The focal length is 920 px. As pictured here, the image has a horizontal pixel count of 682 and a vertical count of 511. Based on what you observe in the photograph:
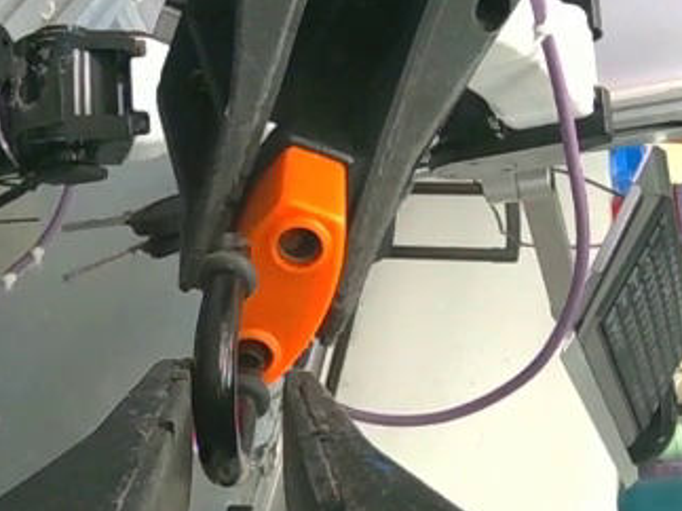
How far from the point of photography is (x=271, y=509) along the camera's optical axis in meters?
0.947

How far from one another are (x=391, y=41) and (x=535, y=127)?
35.9cm

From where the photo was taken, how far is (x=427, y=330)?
301.9cm

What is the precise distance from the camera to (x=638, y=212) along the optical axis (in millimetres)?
770

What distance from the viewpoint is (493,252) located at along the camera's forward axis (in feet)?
6.710

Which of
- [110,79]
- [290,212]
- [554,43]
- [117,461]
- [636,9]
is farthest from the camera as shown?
[636,9]

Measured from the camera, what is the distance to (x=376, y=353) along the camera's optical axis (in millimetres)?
3020

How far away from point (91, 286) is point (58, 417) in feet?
0.368

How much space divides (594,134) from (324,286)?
1.380 ft

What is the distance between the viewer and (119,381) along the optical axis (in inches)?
29.15

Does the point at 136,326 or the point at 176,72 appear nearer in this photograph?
the point at 176,72

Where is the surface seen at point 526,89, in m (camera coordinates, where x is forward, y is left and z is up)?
(0.510, -0.099, 0.090)

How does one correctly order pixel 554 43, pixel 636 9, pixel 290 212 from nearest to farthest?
pixel 290 212 → pixel 554 43 → pixel 636 9

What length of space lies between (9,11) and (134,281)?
24.5cm

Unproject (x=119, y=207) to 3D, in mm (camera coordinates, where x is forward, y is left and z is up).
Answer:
(766, 190, 40)

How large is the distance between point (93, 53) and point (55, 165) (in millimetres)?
69

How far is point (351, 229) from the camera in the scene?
19.5cm

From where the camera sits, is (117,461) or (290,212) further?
(290,212)

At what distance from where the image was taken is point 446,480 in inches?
104.73

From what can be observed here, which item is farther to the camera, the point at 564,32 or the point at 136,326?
the point at 136,326

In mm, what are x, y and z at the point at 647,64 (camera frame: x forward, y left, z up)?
(787, -251, 158)

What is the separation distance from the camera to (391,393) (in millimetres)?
2904
